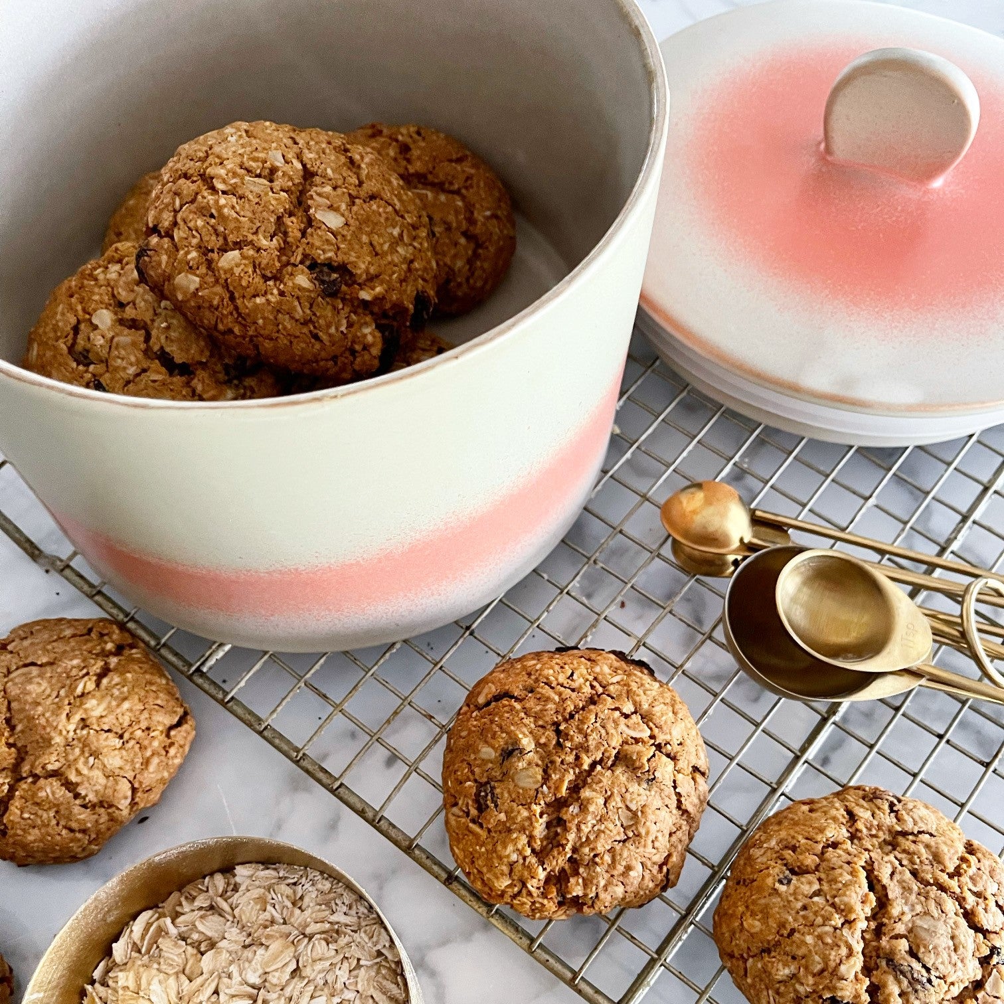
Estimate the cookie on cooling rack near (574,783)'s real width, not how big it looks in the image. Reply in plain English.
The cookie on cooling rack near (574,783): about 7.3 centimeters.
how wide the gold measuring spoon near (786,654) is? Reply in plain English.
4.2 centimeters, roughly.
How far from the camera would you say the cookie on cooling rack near (574,783) is? Reply in plain English.
Estimated at 42.8 centimeters.
To pick up the lid knob handle near (902,115), how wide is it across? Reply in plain English.
4.5 centimeters
